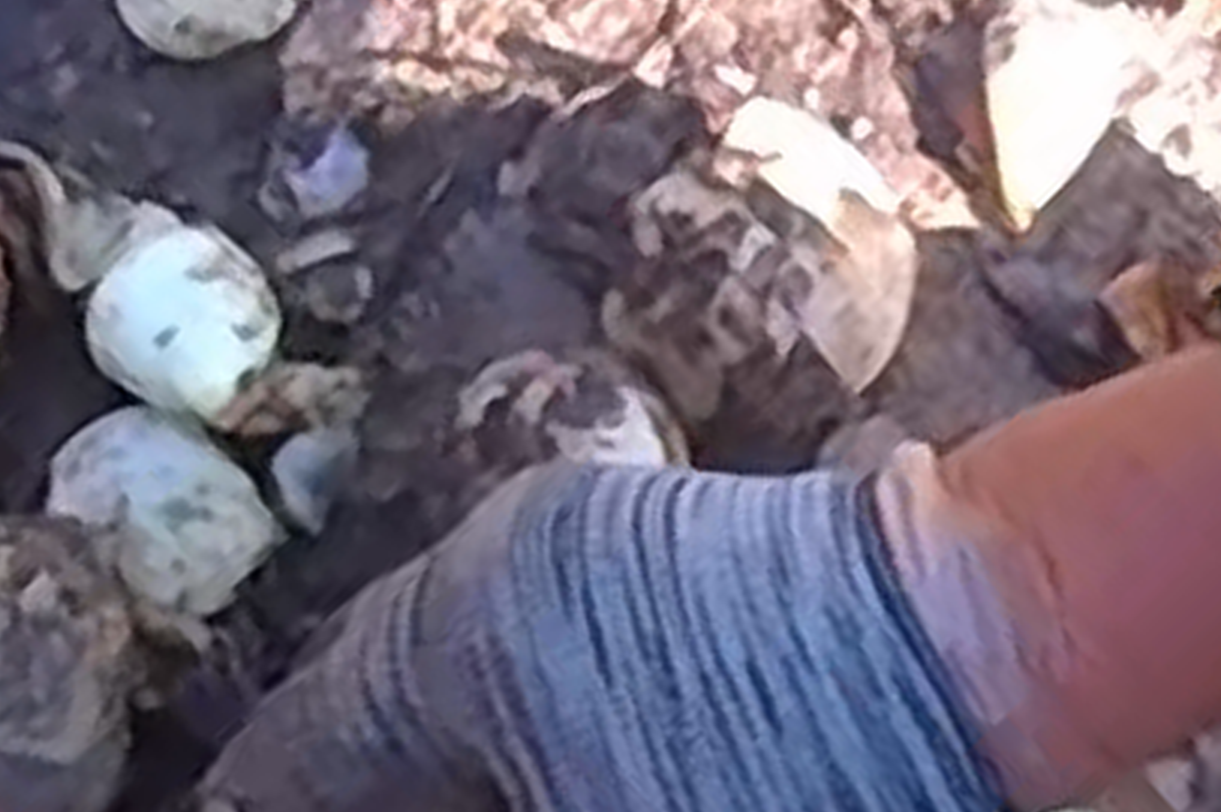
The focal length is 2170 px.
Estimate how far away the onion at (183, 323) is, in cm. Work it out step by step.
Edge pixels: (113, 258), (258, 378)
Actual size ~ 4.1 cm
Size in the image = sqrt((258 - 113)**2 + (378 - 258)**2) = 188 px
Depth = focal length * actual size / size in the image = 2170 * 4.1 / 188 = 47.3 cm
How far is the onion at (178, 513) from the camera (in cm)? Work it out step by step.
Edge pixels: (81, 427), (243, 584)
Actual size ~ 4.9 cm
Size in the image = sqrt((243 - 81)**2 + (584 - 427)**2) = 226 px
Depth = focal length * actual size / size in the image = 2170 * 4.9 / 226 = 47.0 cm
